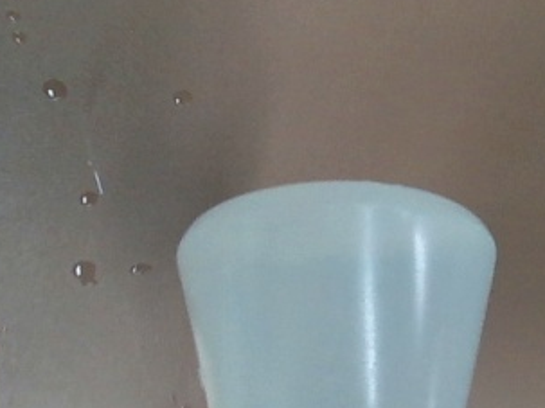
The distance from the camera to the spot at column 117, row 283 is 0.416 meters.
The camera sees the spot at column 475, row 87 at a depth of 0.413 meters.
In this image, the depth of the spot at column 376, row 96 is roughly 0.395 meters.
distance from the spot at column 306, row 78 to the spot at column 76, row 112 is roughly 0.114 meters
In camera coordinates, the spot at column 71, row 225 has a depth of 0.384 meters.
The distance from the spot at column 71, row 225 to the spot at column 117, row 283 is 0.049 meters.
